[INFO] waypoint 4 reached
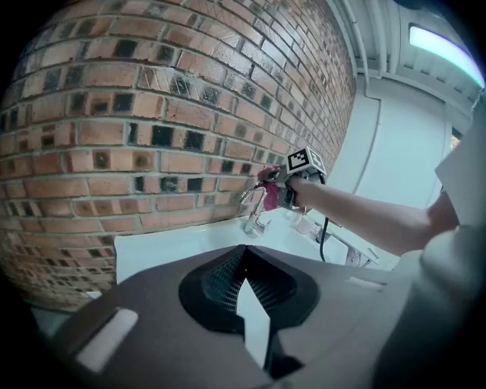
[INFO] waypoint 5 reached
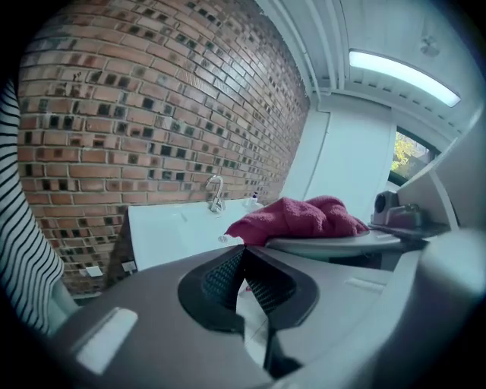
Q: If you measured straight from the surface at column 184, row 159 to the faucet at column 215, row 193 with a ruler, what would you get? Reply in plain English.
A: The segment joining the surface at column 184, row 159 and the faucet at column 215, row 193 has a length of 33.0 centimetres.
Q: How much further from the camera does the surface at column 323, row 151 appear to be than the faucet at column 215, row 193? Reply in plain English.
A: The offset in depth of the surface at column 323, row 151 relative to the faucet at column 215, row 193 is 59.3 centimetres.
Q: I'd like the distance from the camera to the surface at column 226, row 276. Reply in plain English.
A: The surface at column 226, row 276 appears at a camera distance of 7.6 centimetres.
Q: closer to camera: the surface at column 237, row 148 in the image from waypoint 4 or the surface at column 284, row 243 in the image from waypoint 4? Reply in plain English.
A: The nearer to the camera, of the surface at column 237, row 148 in the image from waypoint 4 and the surface at column 284, row 243 in the image from waypoint 4, is the surface at column 237, row 148 in the image from waypoint 4.
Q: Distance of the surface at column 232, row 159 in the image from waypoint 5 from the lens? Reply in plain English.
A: The distance between the lens and the surface at column 232, row 159 in the image from waypoint 5 is 78.7 centimetres.
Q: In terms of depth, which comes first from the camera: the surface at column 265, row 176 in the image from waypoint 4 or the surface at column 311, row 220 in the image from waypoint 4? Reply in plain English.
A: Of the surface at column 265, row 176 in the image from waypoint 4 and the surface at column 311, row 220 in the image from waypoint 4, the one in front from the camera's view is the surface at column 265, row 176 in the image from waypoint 4.
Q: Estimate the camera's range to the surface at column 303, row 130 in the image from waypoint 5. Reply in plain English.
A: The distance from the camera to the surface at column 303, row 130 in the image from waypoint 5 is 153.5 centimetres.
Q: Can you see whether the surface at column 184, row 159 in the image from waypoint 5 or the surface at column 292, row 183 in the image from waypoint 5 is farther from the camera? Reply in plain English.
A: In terms of distance to the camera, between the surface at column 184, row 159 in the image from waypoint 5 and the surface at column 292, row 183 in the image from waypoint 5 the larger belongs to the surface at column 292, row 183 in the image from waypoint 5.
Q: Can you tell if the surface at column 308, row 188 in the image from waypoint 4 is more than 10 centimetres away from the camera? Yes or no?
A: Yes.
